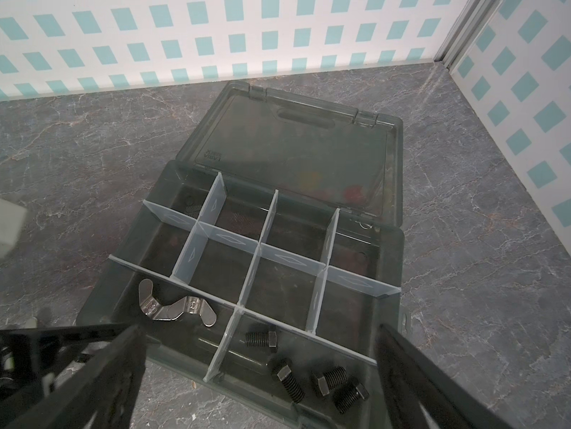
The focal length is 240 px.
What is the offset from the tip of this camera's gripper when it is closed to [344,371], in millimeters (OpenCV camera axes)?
(68, 99, 157)

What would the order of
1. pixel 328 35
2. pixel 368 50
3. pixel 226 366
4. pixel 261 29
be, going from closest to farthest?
pixel 226 366 → pixel 261 29 → pixel 328 35 → pixel 368 50

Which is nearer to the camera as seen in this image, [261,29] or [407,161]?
[407,161]

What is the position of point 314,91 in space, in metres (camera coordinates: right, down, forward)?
(0.051, -0.209, 0.441)

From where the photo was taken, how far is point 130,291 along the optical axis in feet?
0.897

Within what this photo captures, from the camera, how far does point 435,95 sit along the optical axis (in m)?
0.454

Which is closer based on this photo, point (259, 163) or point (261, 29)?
point (259, 163)

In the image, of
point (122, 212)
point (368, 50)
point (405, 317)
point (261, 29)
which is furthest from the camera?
point (368, 50)

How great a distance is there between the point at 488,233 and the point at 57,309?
54.8 centimetres

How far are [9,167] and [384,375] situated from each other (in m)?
0.543

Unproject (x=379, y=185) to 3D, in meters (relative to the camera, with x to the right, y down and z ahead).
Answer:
(0.133, -0.039, 0.362)

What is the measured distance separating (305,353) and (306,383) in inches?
1.02

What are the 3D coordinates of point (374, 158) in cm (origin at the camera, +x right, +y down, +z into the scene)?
(13.3, -8.0, 38.1)

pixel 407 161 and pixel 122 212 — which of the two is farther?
pixel 407 161

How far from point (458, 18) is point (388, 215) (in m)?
0.403

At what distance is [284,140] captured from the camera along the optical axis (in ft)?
1.265

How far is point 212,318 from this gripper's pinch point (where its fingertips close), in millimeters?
201

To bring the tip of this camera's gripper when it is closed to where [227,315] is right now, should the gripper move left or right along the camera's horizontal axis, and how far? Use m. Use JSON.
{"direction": "left", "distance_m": 0.058}

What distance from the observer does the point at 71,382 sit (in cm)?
6.2

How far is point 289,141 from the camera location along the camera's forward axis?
0.386 meters

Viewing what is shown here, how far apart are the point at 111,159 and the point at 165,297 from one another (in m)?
0.230

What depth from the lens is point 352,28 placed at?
0.453 meters

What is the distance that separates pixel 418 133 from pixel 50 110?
64.2 cm

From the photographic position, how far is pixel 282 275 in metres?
0.299

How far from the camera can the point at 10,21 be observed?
0.336 metres

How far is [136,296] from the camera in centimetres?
27.2

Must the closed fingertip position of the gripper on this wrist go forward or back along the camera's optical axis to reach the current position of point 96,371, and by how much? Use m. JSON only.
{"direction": "back", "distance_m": 0.030}
